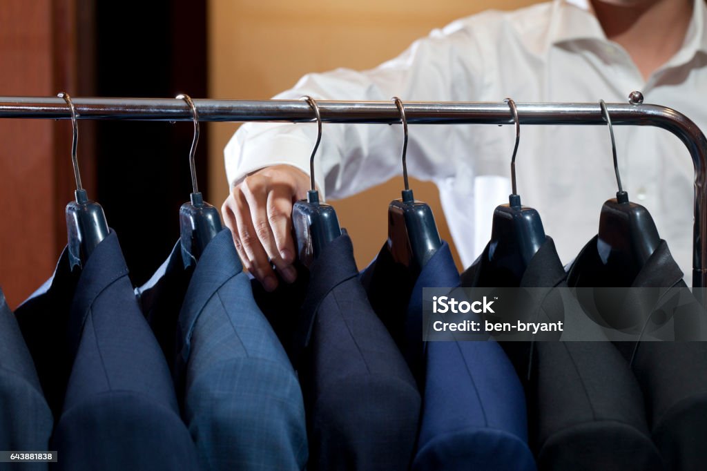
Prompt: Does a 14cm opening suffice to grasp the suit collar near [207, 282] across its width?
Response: yes

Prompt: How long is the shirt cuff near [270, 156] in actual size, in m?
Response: 0.128m

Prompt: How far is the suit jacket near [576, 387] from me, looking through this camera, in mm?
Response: 1081mm

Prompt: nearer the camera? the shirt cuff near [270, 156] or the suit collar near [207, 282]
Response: the suit collar

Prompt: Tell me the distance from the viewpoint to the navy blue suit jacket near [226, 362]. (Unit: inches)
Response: 42.0in

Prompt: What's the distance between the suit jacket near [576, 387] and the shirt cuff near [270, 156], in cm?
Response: 54.7cm

